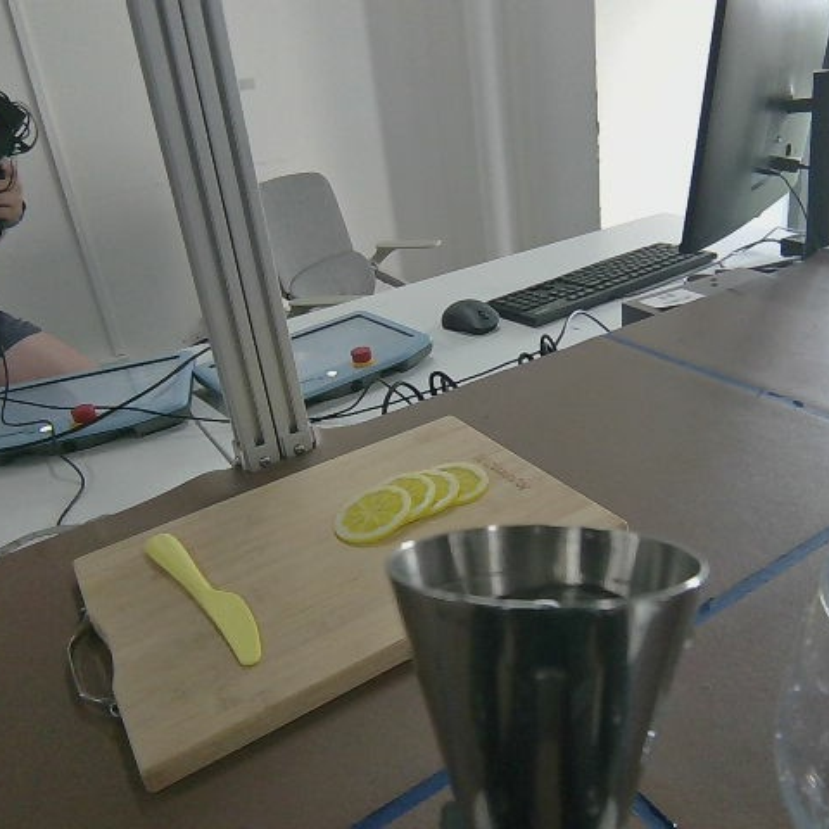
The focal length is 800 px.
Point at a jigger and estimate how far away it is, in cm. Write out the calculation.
Pixel: (546, 631)
Opposite edges: (418, 677), (670, 677)
Span in the image = 670 - 418 = 252 px
True span ≈ 5.6 cm
Depth = focal length · true span / span in the image = 800 · 5.6 / 252 = 17.8 cm
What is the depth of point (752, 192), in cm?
117.1
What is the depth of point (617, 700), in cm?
16.8
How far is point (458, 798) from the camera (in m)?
0.18
